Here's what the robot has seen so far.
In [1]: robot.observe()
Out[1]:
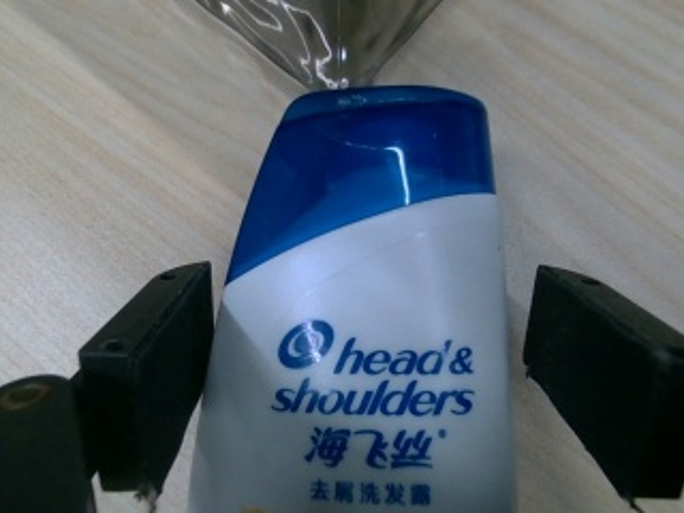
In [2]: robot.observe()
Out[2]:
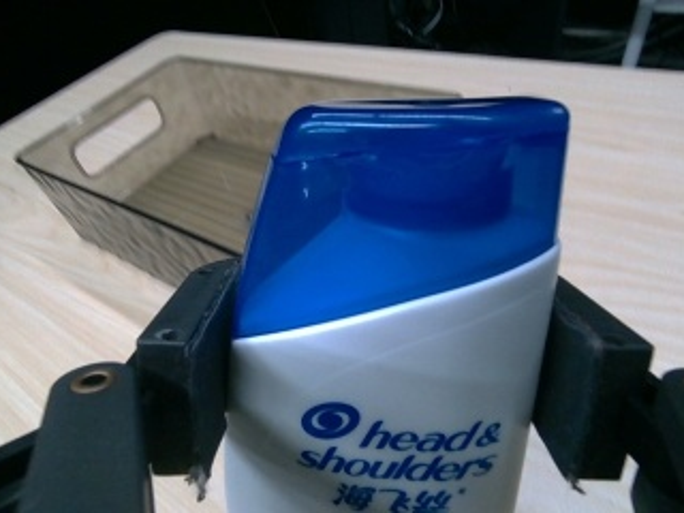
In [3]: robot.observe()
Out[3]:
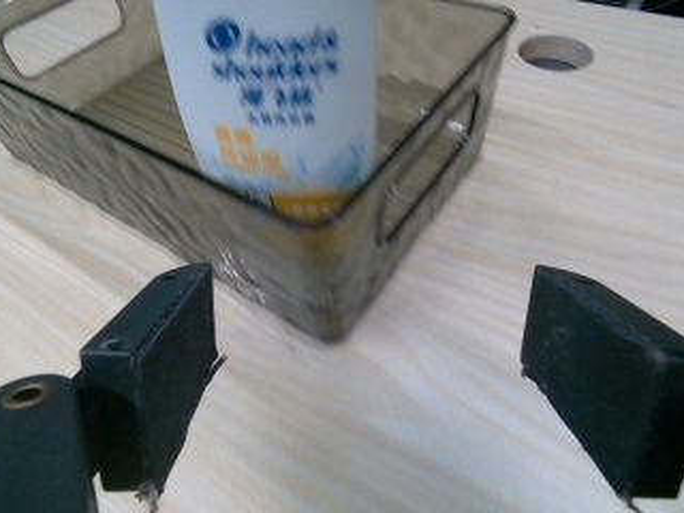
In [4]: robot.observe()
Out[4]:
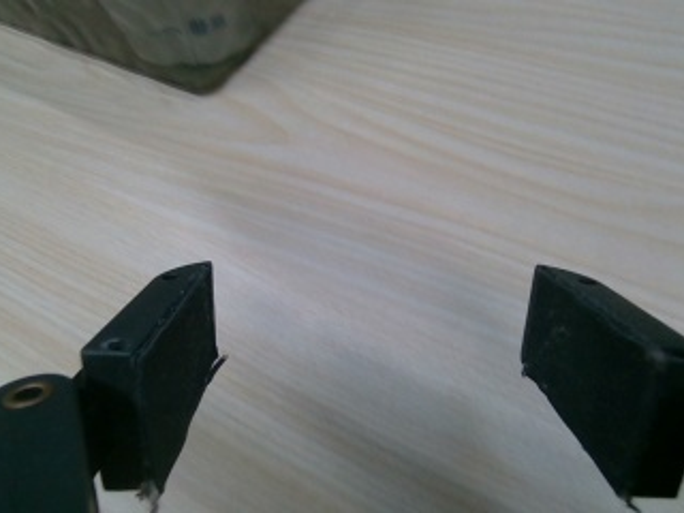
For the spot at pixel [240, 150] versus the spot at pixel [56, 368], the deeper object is the spot at pixel [240, 150].
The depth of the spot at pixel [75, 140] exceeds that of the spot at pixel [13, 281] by 0.03 m.
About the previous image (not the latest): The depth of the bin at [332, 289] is 0.17 m.
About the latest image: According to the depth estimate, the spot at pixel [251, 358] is 0.13 m from the camera.
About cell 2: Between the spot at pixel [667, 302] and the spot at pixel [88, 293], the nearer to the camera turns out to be the spot at pixel [667, 302].
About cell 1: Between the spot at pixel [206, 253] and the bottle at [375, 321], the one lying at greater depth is the spot at pixel [206, 253].
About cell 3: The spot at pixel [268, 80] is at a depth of 0.13 m.
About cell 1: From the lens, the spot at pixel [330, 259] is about 0.08 m away.
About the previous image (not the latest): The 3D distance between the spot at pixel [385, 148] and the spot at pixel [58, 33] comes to 0.33 m.
